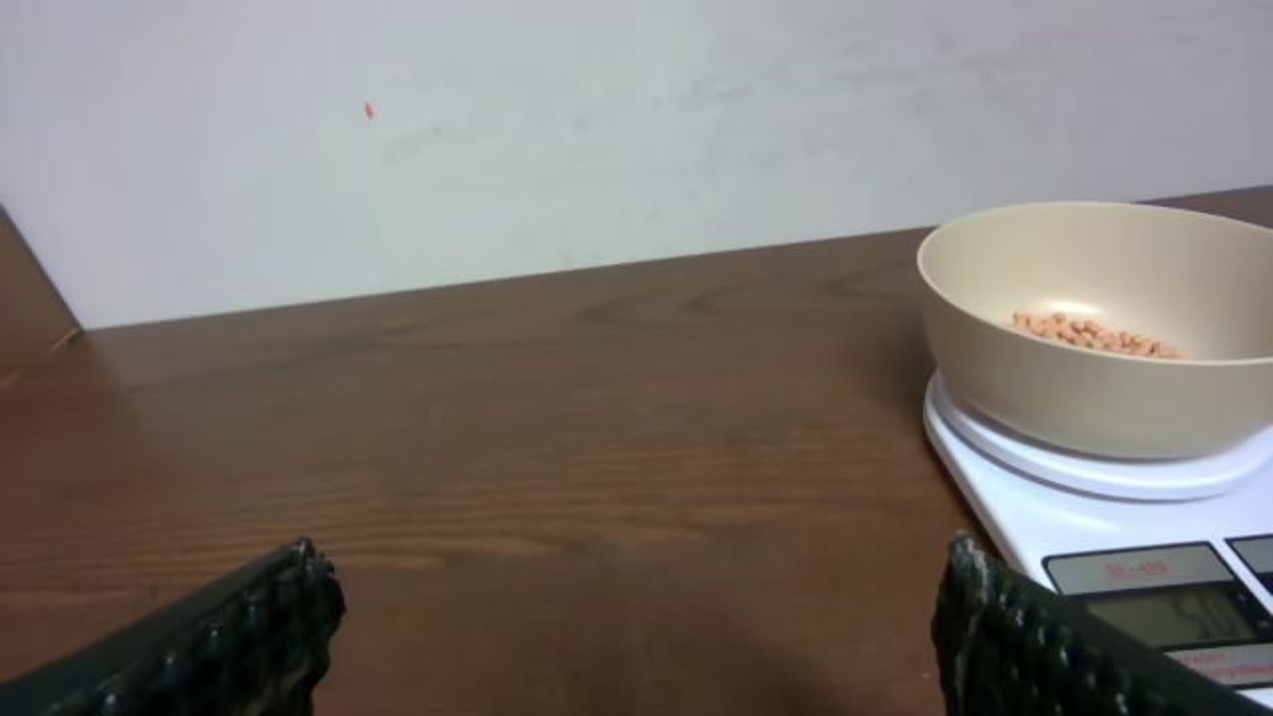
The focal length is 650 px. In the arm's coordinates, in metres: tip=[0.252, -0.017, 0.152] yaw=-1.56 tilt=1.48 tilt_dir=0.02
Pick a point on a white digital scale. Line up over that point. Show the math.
White digital scale: pixel (1138, 536)
Where the gripper would land: below the picture
Error right in the picture ≈ 0.186 m
Error up in the picture ≈ 0.120 m
Picture right, in the arm's axes = (cos(yaw), sin(yaw)) = (cos(-1.56), sin(-1.56)) = (0.011, -1.000)
Picture up, in the arm's axes = (-sin(yaw), cos(yaw)) = (1.000, 0.011)
Move = error right * picture right + error up * picture up = 0.186 * (0.011, -1.000) + 0.120 * (1.000, 0.011) = (0.122, -0.185) m
New position = tip + move = (0.252, -0.017) + (0.122, -0.185) = (0.374, -0.202) m
Length of the move = sqrt(0.122^2 + (-0.185)^2) = 0.222 m
Lined up to begin with (within 0.02 m)? 0.222 >= 0.02, so no
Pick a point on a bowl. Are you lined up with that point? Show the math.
Bowl: pixel (1160, 271)
Where the gripper would land: below the picture
Error right in the picture ≈ 0.262 m
Error up in the picture ≈ 0.243 m
Picture right, in the arm's axes = (cos(yaw), sin(yaw)) = (cos(-1.56), sin(-1.56)) = (0.011, -1.000)
Picture up, in the arm's axes = (-sin(yaw), cos(yaw)) = (1.000, 0.011)
Move = error right * picture right + error up * picture up = 0.262 * (0.011, -1.000) + 0.243 * (1.000, 0.011) = (0.246, -0.259) m
New position = tip + move = (0.252, -0.017) + (0.246, -0.259) = (0.498, -0.276) m
Length of the move = sqrt(0.246^2 + (-0.259)^2) = 0.357 m
Lined up (within 0.02 m)? 0.357 >= 0.02, so no
